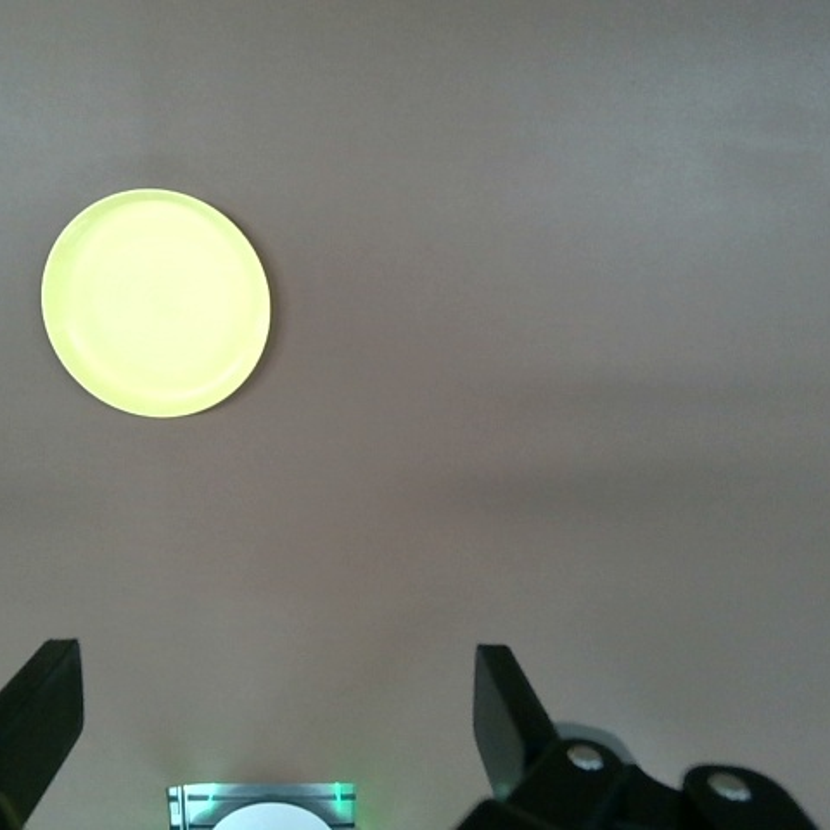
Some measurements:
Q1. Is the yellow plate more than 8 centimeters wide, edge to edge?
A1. yes

